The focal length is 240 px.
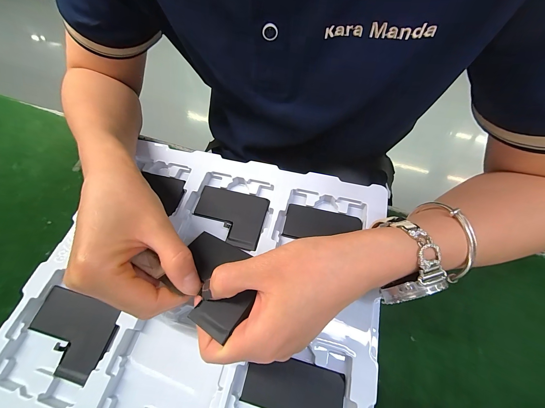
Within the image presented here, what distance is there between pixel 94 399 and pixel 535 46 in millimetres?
382

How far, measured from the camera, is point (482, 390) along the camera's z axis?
7.25 inches

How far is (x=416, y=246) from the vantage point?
6.16 inches

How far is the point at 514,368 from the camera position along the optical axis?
0.19 metres

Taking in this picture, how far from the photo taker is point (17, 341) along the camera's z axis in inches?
8.18

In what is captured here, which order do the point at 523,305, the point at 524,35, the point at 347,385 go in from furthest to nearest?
the point at 523,305
the point at 347,385
the point at 524,35

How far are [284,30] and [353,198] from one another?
0.532ft

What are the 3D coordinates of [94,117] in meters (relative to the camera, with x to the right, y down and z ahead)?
(-0.168, -0.082, 0.225)

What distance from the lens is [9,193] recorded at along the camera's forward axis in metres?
0.29

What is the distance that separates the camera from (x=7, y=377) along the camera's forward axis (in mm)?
199

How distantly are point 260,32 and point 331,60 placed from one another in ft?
0.19

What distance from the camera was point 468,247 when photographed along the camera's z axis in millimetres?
171

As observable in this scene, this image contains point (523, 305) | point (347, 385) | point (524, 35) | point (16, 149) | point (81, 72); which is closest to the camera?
point (524, 35)

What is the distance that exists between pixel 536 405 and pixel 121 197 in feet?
1.13

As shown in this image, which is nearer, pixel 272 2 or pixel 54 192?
pixel 272 2

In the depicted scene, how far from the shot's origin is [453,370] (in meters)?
0.19

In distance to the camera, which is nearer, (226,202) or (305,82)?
(305,82)

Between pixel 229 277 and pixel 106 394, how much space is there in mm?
151

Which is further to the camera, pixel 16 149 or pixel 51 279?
pixel 16 149

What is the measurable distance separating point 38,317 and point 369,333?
0.29 meters

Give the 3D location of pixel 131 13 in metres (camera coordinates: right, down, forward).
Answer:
(-0.137, -0.186, 0.231)

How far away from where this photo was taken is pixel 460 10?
139 millimetres

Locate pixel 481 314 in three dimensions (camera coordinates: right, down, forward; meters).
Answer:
(0.181, 0.096, 0.206)
